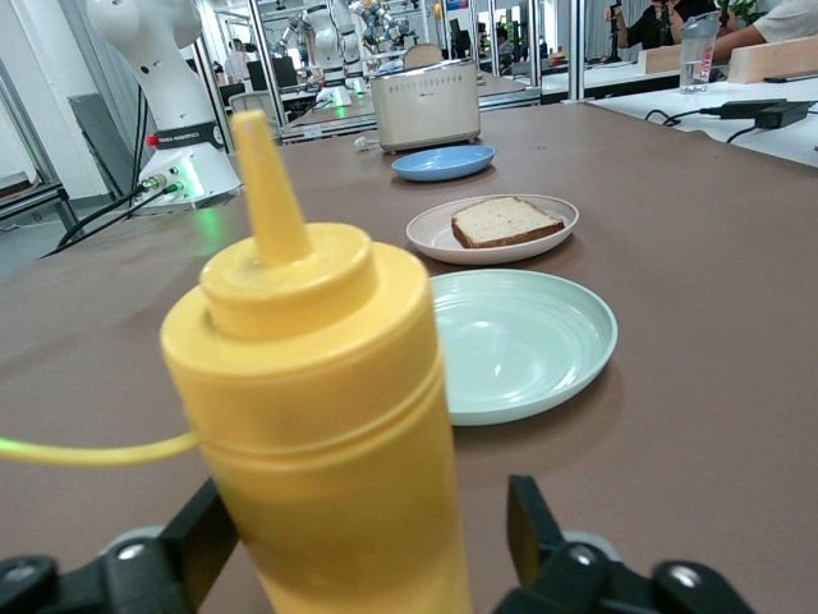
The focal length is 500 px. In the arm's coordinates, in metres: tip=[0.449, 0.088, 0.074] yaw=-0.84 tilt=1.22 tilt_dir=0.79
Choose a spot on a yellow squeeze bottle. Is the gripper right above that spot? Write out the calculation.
Yellow squeeze bottle: pixel (302, 346)
Where the gripper would land: (379, 489)
Error right in the image ≈ 0.003 m
Error up in the image ≈ -0.040 m (measured parallel to the ground, though from here the point appears above the landing spot)
Image right, in the arm's axes = (cos(yaw), sin(yaw)) = (cos(-0.84), sin(-0.84)) = (0.667, -0.745)
Image up, in the arm's axes = (-sin(yaw), cos(yaw)) = (0.745, 0.667)
Move = error right × image right + error up × image up = 0.003 × (0.667, -0.745) + (-0.040) × (0.745, 0.667) = (-0.028, -0.029) m
New position = tip + move = (0.449, 0.088) + (-0.028, -0.029) = (0.421, 0.059) m
Distance to move = √((-0.028)² + (-0.029)²) = 0.040 m
Lined up (within 0.02 m)? 0.040 ≥ 0.02, so no
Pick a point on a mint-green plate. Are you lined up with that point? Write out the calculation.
Mint-green plate: pixel (527, 335)
Where the gripper would land: (379, 489)
Error right in the image ≈ 0.089 m
Error up in the image ≈ 0.206 m
Image right, in the arm's axes = (cos(yaw), sin(yaw)) = (cos(-0.84), sin(-0.84)) = (0.667, -0.745)
Image up, in the arm's axes = (-sin(yaw), cos(yaw)) = (0.745, 0.667)
Move = error right × image right + error up × image up = 0.089 × (0.667, -0.745) + 0.206 × (0.745, 0.667) = (0.213, 0.071) m
New position = tip + move = (0.449, 0.088) + (0.213, 0.071) = (0.662, 0.159) m
Distance to move = √(0.213² + 0.071²) = 0.225 m
Lined up (within 0.02 m)? 0.225 ≥ 0.02, so no
